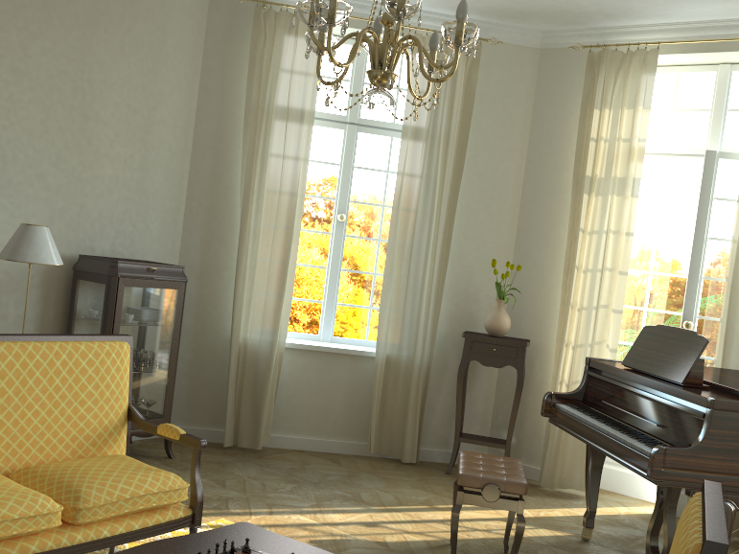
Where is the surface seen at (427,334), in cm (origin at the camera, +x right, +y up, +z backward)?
(46, -46, -676)

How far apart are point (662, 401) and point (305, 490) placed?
2.50m

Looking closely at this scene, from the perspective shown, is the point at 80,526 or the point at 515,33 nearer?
the point at 80,526

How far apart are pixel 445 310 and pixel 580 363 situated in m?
1.18

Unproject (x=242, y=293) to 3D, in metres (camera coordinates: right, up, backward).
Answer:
(-0.98, -0.13, -6.57)

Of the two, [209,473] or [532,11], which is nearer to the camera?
[209,473]

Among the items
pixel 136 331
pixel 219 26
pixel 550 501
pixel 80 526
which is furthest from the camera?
pixel 219 26

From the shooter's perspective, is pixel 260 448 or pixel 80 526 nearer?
pixel 80 526

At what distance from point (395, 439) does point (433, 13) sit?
3.41 meters

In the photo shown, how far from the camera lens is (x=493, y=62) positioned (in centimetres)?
696

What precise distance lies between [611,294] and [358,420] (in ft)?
7.33

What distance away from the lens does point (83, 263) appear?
227 inches

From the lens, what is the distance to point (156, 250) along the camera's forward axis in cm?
649

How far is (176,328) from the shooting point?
6017 millimetres

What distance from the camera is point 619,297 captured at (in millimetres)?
6307

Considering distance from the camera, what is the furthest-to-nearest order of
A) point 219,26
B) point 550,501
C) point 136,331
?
point 219,26, point 550,501, point 136,331

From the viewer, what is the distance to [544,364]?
22.4 ft

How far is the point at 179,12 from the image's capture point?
6418 millimetres

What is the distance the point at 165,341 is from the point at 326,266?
169 centimetres

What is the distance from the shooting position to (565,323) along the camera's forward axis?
661 centimetres

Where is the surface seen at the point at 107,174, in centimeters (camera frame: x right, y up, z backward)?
(-186, 72, -607)

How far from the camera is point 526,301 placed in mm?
6953

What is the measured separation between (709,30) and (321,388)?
3.98 metres
